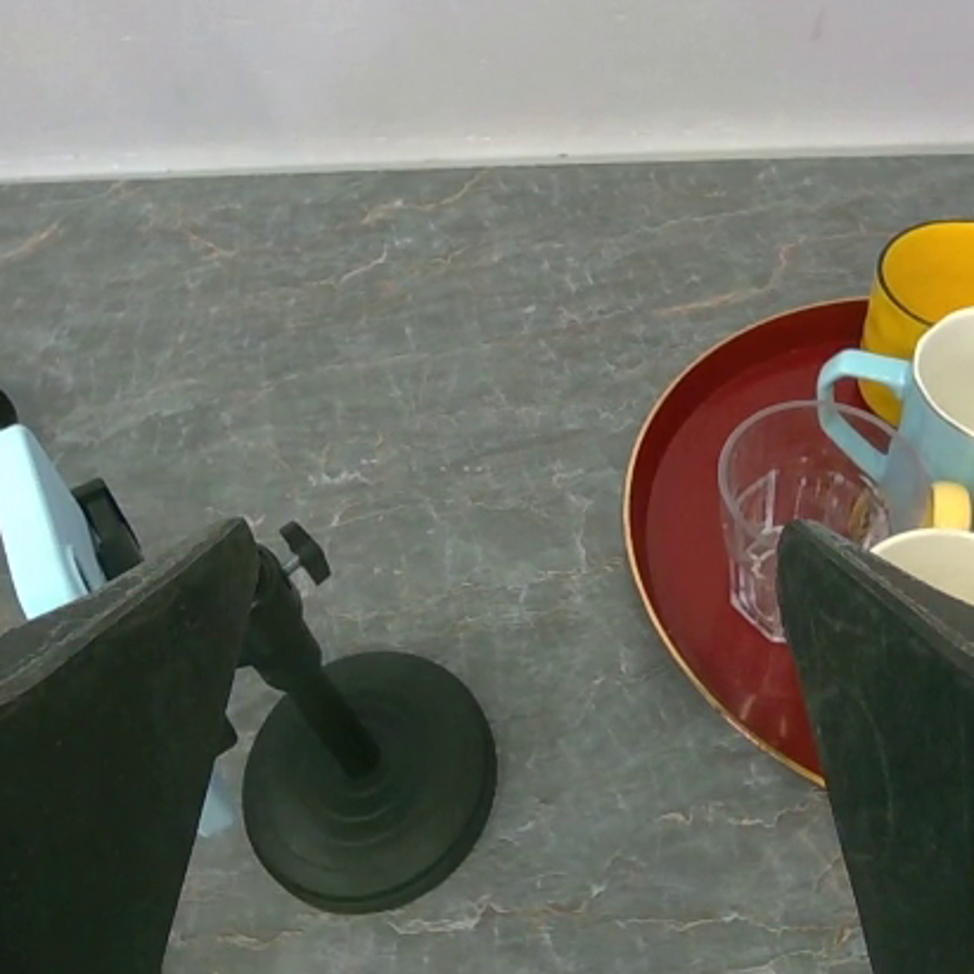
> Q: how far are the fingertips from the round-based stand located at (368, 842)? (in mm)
That's about 286 millimetres.
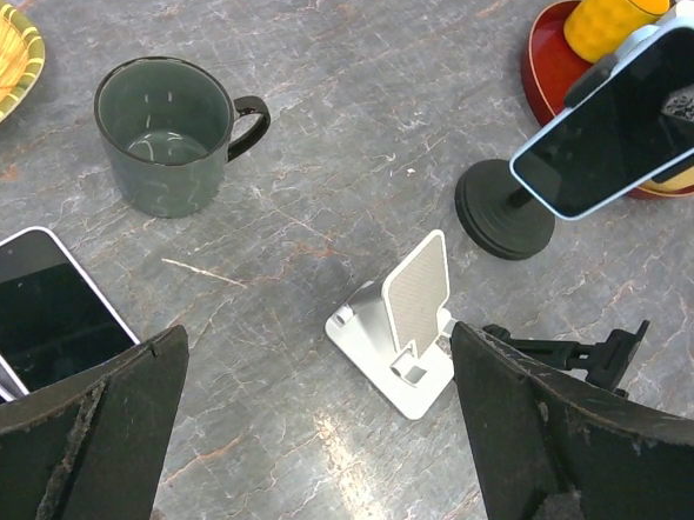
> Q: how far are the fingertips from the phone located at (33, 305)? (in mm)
That's about 259 millimetres.
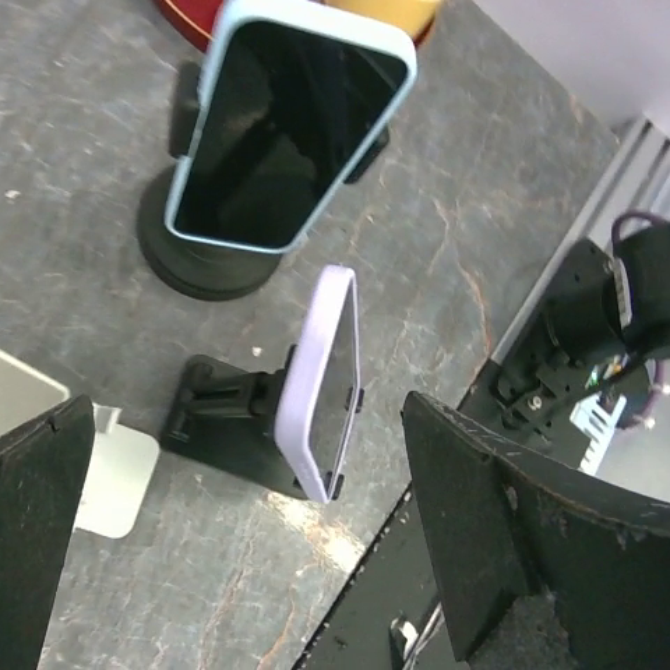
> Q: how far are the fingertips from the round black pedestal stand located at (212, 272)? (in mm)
That's about 249 millimetres.
